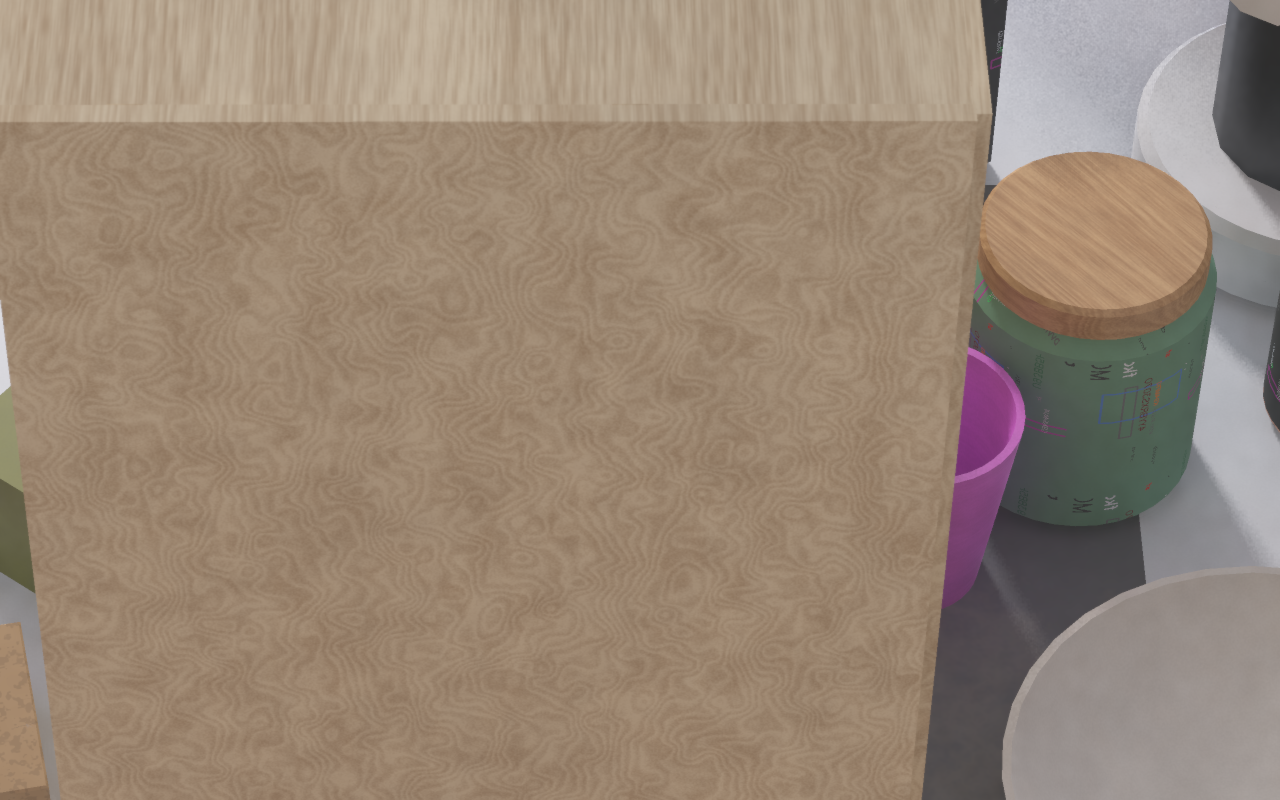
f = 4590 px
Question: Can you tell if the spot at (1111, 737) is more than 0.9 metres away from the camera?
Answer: yes

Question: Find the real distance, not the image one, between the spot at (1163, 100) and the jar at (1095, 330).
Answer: 0.20 metres

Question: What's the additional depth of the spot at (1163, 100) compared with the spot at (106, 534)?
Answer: 0.65 metres

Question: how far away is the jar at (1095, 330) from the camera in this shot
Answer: 1.57 metres

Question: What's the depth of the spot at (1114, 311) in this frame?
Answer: 1.56 metres

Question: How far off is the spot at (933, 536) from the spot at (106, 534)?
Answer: 0.20 metres

